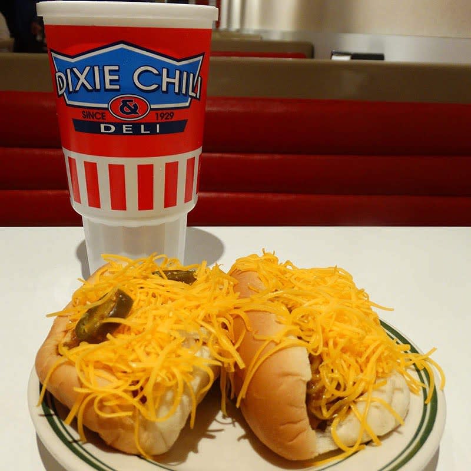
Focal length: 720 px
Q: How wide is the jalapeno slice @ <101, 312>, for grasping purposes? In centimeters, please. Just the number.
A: 1.8
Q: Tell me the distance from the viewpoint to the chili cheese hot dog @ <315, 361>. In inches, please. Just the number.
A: 16.3
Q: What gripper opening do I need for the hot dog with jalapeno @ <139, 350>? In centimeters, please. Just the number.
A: 9.1
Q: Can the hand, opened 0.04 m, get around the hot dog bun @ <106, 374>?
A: No
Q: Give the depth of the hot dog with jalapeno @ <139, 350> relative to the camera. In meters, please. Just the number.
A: 0.391
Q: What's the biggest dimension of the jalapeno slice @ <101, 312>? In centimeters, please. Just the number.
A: 3.8
